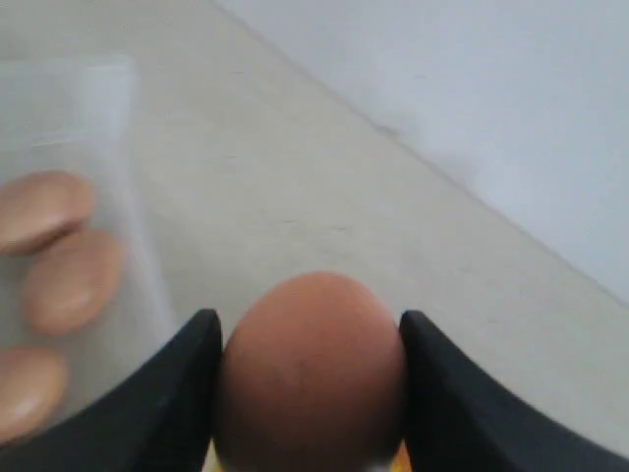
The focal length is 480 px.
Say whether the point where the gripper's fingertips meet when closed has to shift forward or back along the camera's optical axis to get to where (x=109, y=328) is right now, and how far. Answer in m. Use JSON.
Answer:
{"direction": "forward", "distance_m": 0.171}

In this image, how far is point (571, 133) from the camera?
0.38m

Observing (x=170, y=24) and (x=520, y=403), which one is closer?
(x=520, y=403)

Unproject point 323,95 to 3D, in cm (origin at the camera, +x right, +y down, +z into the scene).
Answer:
(1.0, -11.4, 46.1)

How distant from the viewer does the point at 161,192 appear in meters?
0.35

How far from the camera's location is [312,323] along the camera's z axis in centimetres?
9.7

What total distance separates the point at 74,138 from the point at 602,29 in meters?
0.37

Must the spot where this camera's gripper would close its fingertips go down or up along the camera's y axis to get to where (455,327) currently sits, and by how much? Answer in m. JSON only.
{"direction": "down", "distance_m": 0.056}

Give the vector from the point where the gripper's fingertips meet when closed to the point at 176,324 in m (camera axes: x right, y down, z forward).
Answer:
(-0.086, 0.036, 0.187)

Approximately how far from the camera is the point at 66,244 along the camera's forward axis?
0.26m

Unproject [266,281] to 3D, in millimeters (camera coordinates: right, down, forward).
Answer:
(-33, 47, 345)

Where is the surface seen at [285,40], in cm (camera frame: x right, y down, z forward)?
(-2.6, -16.6, 46.2)

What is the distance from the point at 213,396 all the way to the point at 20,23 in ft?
1.28

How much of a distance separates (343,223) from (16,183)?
22.8 cm

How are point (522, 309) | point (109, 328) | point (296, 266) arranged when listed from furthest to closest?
point (522, 309) > point (296, 266) > point (109, 328)

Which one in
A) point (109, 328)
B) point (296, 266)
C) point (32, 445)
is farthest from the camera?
point (296, 266)

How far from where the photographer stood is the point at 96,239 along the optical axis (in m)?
0.27

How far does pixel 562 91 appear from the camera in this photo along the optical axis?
0.37m

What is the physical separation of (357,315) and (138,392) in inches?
1.71

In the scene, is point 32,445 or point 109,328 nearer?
point 32,445

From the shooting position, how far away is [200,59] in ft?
1.40

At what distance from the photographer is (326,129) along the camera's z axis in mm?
442

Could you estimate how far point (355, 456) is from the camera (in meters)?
0.09

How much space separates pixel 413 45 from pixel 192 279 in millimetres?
256

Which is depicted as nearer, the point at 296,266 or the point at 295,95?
the point at 296,266

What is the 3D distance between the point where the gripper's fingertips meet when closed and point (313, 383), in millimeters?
30

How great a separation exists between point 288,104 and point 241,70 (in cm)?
5.3
